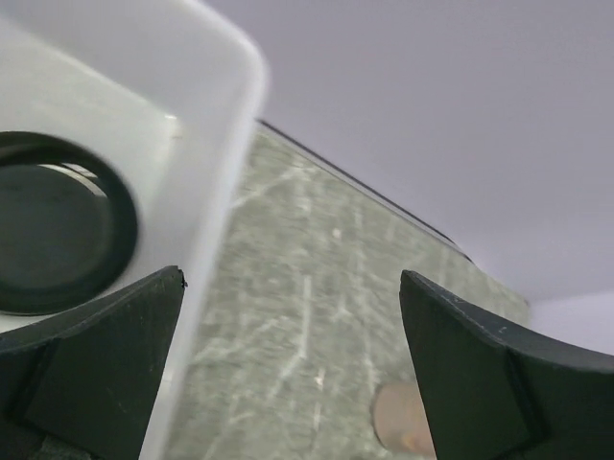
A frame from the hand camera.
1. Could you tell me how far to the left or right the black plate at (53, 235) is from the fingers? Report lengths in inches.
left by 7.9 in
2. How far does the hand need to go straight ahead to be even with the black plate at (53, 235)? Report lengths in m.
0.107 m
